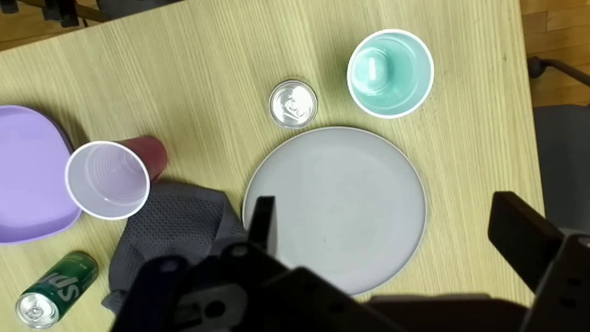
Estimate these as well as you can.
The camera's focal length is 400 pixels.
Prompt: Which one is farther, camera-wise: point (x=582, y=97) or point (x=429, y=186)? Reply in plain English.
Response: Farther: point (x=582, y=97)

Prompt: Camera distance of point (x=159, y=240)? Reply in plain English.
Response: Its depth is about 551 mm.

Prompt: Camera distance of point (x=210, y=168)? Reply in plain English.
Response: About 575 mm.

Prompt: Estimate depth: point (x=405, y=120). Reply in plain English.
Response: Its depth is about 555 mm.

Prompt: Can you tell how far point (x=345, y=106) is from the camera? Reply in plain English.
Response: Somewhere near 551 mm.

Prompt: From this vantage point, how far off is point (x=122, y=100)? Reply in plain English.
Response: The camera is 552 mm from point (x=122, y=100).

